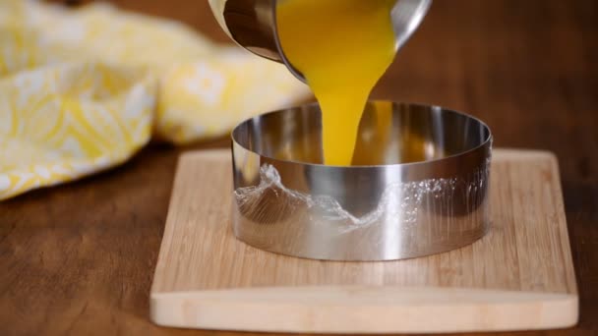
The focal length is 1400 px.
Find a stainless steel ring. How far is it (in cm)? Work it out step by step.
Pixel: (364, 196)
Edges: (234, 190), (488, 180)
Size in pixels = √((488 - 234)² + (190 - 180)²) = 254 px
Physical size ≈ 15.9 cm
Distance from the camera = focal length · physical size / size in pixels = 1400 · 15.9 / 254 = 87.6 cm
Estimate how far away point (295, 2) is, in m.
0.903
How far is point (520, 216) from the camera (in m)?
0.950
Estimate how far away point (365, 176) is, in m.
0.847
